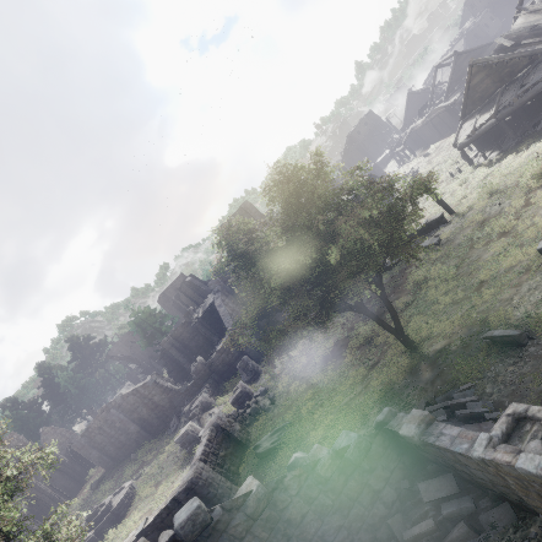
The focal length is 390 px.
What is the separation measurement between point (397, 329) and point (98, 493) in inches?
1264

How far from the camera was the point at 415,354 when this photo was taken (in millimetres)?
16013

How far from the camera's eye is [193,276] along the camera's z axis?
56219mm

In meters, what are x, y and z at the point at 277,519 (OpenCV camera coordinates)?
(0.17, 5.81, 8.70)

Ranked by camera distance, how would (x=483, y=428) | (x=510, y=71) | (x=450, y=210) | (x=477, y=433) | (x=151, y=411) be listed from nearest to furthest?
(x=477, y=433) < (x=483, y=428) < (x=450, y=210) < (x=510, y=71) < (x=151, y=411)

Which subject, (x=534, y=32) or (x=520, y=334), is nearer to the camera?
(x=520, y=334)

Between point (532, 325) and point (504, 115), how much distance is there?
23698 mm

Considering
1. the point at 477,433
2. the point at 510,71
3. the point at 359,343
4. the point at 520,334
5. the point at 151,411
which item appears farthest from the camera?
the point at 151,411

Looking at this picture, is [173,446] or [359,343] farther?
[173,446]

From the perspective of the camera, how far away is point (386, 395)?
15053 mm

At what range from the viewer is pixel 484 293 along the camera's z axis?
617 inches

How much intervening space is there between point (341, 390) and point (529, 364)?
939 cm

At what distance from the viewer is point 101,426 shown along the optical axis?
129 ft

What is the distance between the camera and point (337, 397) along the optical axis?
1847 cm

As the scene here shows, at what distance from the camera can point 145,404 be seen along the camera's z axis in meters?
38.7

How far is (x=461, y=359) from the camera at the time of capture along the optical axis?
13242mm

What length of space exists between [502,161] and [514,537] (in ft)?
94.5

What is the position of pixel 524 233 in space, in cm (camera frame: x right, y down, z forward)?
(1178, -169, 1768)

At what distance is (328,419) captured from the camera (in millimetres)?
17269

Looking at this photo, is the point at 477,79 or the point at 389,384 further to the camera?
the point at 477,79

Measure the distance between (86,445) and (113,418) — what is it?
4310mm

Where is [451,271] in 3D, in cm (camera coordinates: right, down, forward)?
(953, 9, 2008)

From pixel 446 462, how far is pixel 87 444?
132 ft
